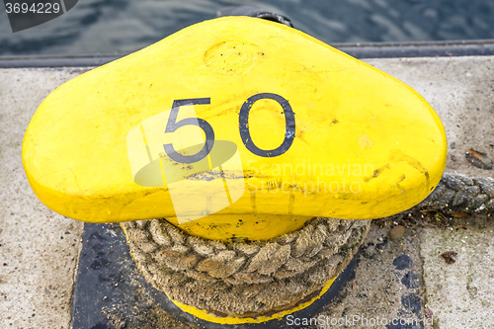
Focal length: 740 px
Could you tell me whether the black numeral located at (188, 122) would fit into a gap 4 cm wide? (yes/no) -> no
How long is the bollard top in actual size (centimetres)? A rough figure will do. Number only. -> 59
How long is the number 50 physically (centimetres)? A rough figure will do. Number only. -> 18
